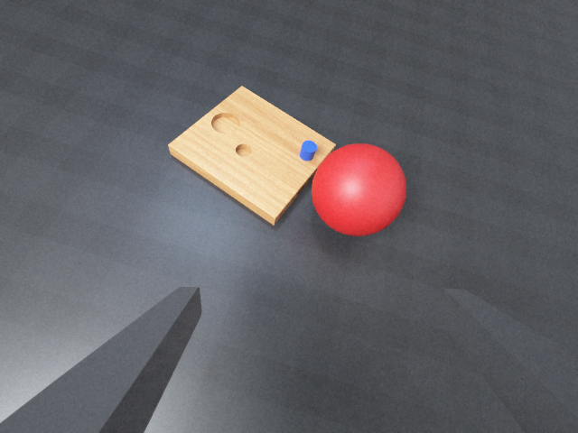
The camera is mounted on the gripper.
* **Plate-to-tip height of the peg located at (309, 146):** 10 millimetres
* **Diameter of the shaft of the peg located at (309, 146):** 11 millimetres
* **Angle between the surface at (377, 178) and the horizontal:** 19 deg
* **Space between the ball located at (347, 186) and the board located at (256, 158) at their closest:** 9 millimetres
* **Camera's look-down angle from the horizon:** 62 deg
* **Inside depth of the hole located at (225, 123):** 5 millimetres
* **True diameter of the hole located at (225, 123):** 21 millimetres
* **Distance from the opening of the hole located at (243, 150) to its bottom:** 6 millimetres
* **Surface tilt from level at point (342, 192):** 50 deg
